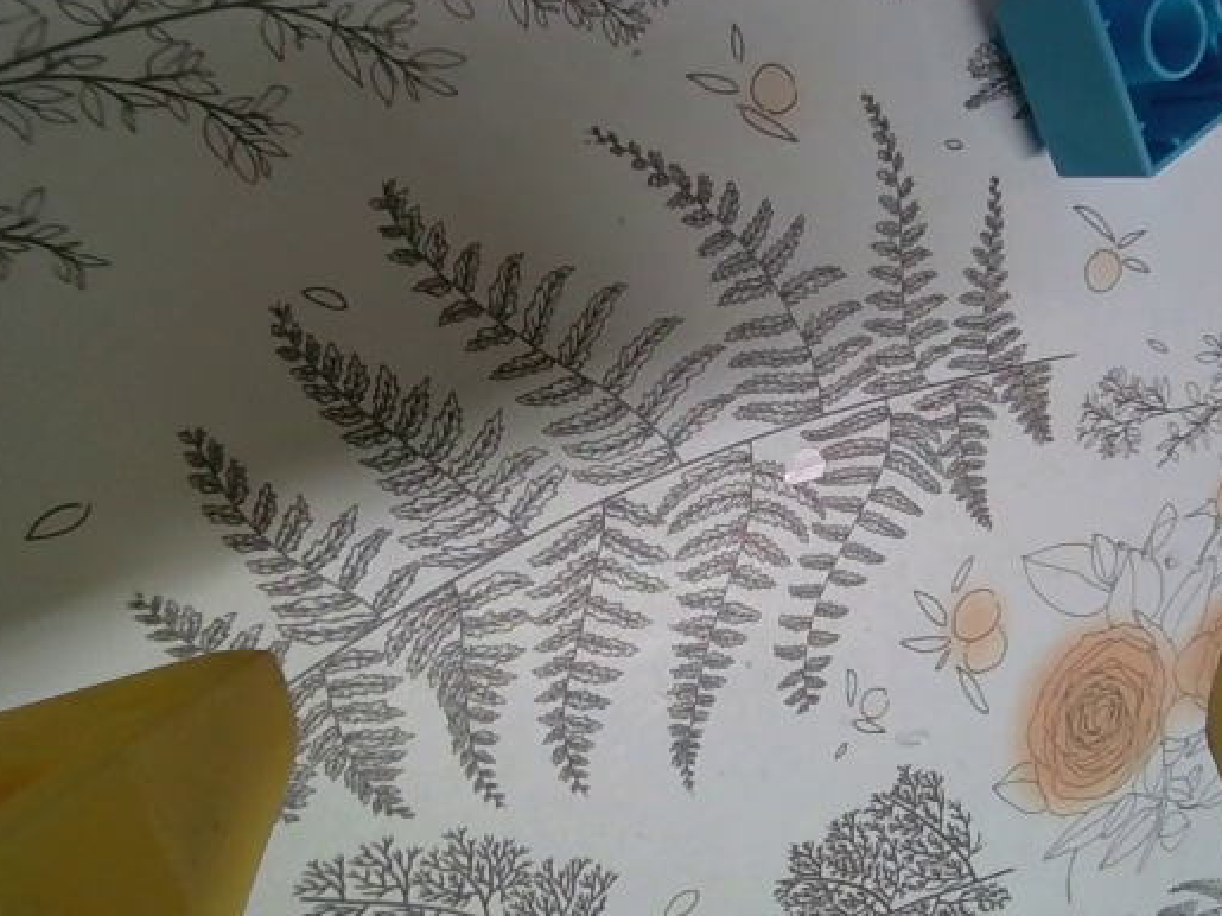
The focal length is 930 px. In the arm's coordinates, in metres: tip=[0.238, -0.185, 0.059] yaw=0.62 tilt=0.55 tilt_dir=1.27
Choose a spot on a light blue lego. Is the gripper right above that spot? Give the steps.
Light blue lego: pixel (1168, 20)
Spot straight below the gripper: (608, 546)
Offset right in the picture ≈ 0.085 m
Offset up in the picture ≈ 0.077 m
Picture right, in the arm's axes = (cos(yaw), sin(yaw)) = (cos(0.62), sin(0.62)) = (0.814, 0.581)
Picture up, in the arm's axes = (-sin(yaw), cos(yaw)) = (-0.581, 0.814)
Move = offset right × picture right + offset up × picture up = 0.085 × (0.814, 0.581) + 0.077 × (-0.581, 0.814) = (0.024, 0.112) m
New position = tip + move = (0.238, -0.185) + (0.024, 0.112) = (0.262, -0.073) m
Length of the move = √(0.024² + 0.112²) = 0.115 m
Lined up (within 0.02 m)? 0.115 ≥ 0.02, so no
